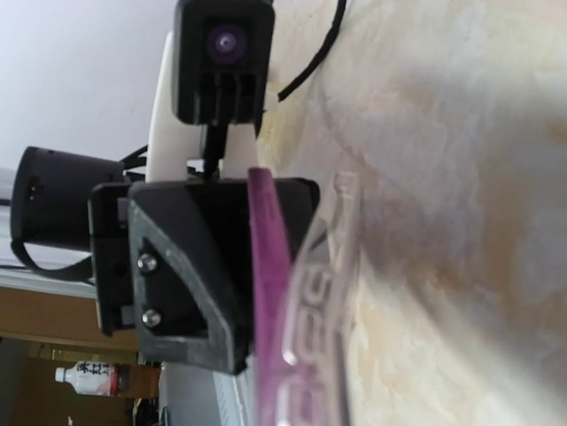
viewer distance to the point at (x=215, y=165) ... 201 mm.
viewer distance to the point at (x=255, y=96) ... 169 mm.
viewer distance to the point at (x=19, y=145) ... 665 mm.
